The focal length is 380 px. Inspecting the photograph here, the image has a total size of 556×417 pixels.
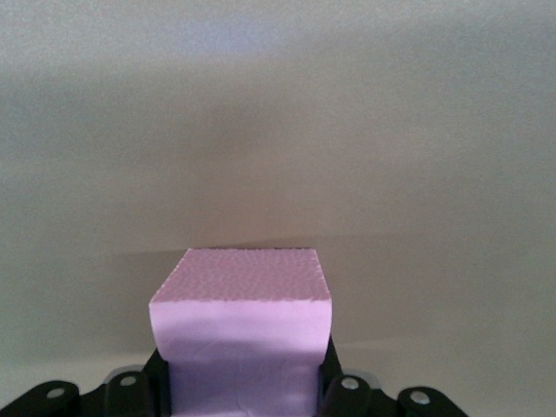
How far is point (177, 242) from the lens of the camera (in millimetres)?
168

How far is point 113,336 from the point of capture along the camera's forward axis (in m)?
0.194

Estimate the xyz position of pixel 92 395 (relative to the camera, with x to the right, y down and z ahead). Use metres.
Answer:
(-0.057, 0.057, 0.112)

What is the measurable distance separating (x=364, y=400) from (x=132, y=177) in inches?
4.64

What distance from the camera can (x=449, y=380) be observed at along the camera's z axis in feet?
0.698

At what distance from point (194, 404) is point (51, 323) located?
0.360ft

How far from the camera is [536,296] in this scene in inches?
7.35

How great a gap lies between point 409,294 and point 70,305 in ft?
0.551

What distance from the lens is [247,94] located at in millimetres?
140

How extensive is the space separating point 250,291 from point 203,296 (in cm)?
1.6

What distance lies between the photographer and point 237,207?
161 mm

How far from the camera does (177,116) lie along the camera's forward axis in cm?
14.3

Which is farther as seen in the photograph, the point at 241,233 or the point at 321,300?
the point at 241,233

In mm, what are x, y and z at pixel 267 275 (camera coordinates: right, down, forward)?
(-4, 25, 139)

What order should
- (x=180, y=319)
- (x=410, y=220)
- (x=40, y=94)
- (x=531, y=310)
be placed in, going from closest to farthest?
(x=180, y=319) < (x=40, y=94) < (x=410, y=220) < (x=531, y=310)

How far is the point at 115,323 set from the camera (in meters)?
0.190

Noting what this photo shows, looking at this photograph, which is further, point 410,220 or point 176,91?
point 410,220

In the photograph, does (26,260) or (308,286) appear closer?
(308,286)

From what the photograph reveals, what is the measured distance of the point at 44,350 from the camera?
198mm

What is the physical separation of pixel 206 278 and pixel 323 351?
4.8cm

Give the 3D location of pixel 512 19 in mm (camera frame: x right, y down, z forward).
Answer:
(80, -65, 131)

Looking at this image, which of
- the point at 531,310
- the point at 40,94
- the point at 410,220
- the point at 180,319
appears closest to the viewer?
the point at 180,319

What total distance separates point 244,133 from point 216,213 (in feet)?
0.122
